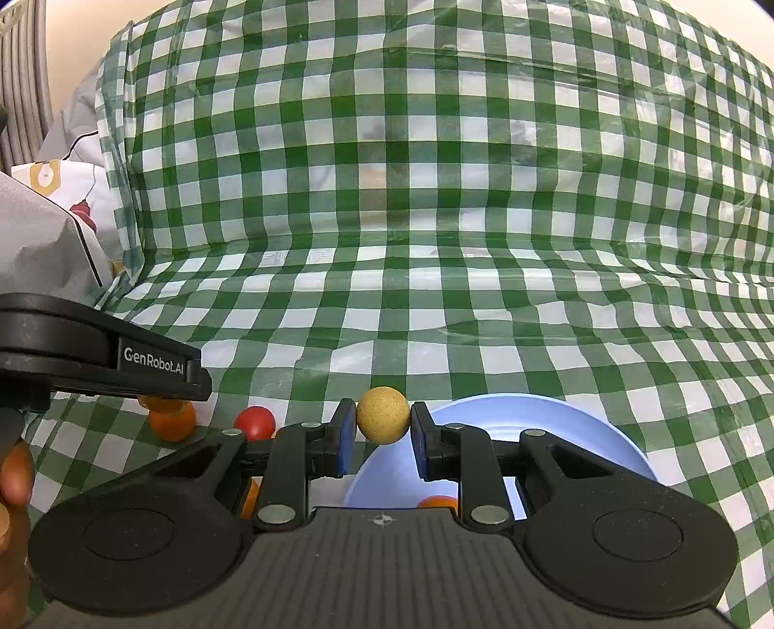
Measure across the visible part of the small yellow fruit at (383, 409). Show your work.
True size ≈ 2.2 cm
Edge pixels: (383, 386), (383, 444)
Apparent size = 444 - 386 = 58 px
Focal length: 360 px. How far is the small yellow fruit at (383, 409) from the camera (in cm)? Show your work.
Depth = focal length · true size / apparent size = 360 · 2.2 / 58 = 13.7 cm
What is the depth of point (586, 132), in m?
0.341
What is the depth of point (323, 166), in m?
0.390
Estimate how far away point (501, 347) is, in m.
0.285
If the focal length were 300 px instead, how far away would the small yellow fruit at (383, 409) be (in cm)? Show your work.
Depth = focal length · true size / apparent size = 300 · 2.2 / 58 = 11.4 cm
